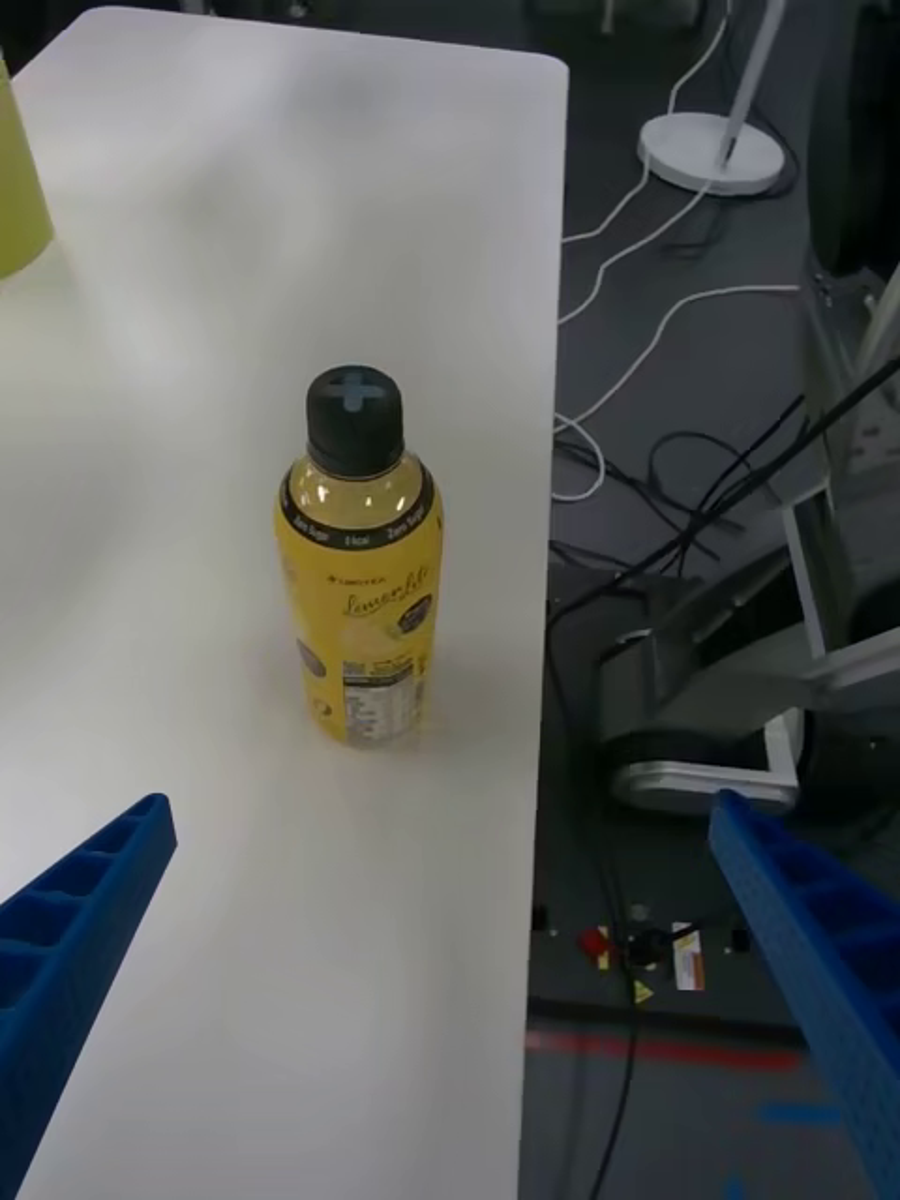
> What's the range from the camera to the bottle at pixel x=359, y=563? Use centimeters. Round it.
25
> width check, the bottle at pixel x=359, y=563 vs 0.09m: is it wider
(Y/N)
N.
